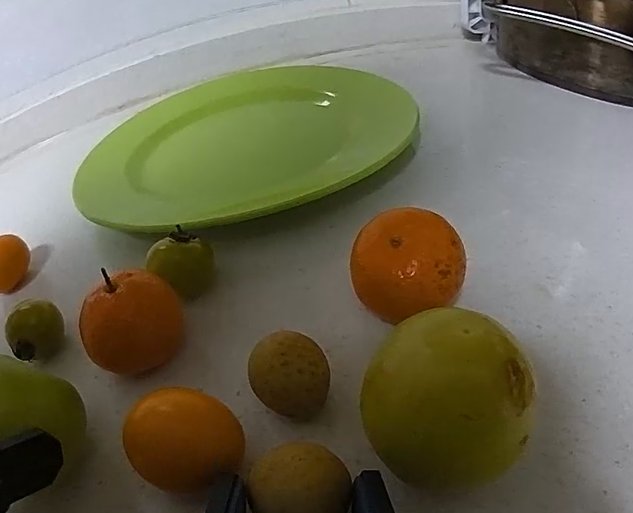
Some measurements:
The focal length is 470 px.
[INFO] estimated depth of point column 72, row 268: 0.231 m
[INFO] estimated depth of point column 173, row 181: 0.272 m
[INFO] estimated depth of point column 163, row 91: 0.432 m
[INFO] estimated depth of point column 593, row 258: 0.187 m
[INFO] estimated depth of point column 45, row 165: 0.364 m
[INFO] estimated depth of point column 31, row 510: 0.125 m
